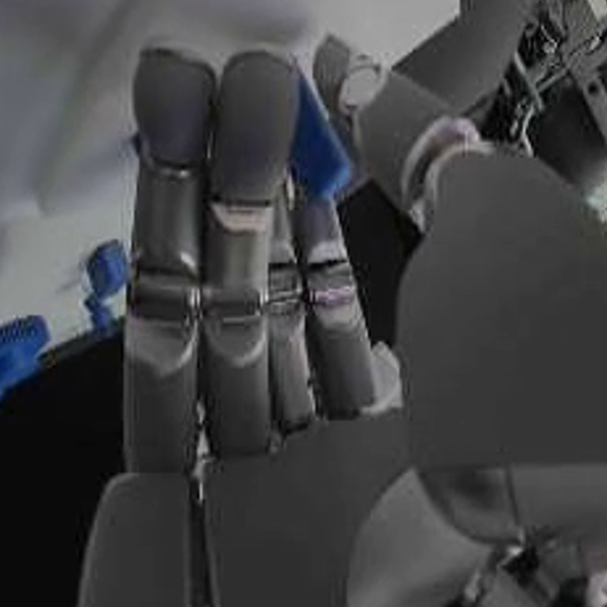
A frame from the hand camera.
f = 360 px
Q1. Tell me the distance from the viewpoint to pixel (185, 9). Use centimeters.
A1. around 7.5 cm

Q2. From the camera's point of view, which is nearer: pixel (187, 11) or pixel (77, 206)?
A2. pixel (187, 11)

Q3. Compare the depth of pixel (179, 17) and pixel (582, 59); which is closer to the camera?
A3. pixel (179, 17)

